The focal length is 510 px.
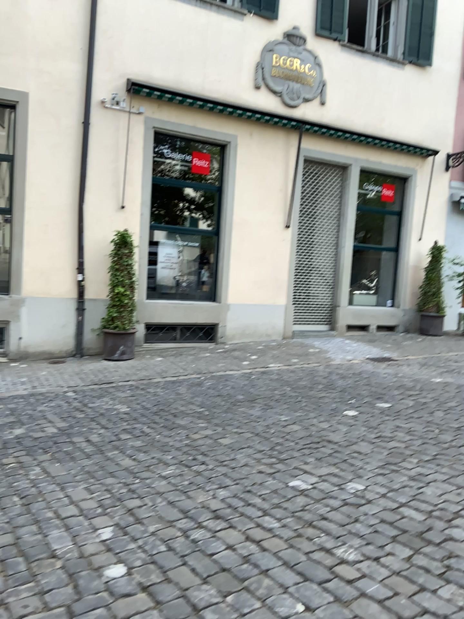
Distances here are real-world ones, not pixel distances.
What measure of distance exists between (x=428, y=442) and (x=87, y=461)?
272cm

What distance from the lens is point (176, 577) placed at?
2328mm

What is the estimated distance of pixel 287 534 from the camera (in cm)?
270

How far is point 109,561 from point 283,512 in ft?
3.32

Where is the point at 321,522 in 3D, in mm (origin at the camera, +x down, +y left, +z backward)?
(1188, -490, -2832)

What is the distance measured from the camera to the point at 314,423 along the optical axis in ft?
15.6

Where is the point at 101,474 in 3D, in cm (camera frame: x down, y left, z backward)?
(118, 93, -362)

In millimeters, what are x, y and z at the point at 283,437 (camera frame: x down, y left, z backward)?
(1109, -425, -4367)

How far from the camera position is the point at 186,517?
9.58ft

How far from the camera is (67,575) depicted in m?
2.37

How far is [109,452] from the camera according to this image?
13.4 feet

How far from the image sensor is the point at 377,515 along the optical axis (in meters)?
2.91

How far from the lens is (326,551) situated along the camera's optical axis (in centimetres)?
253

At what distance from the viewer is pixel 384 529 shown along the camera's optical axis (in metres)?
2.74
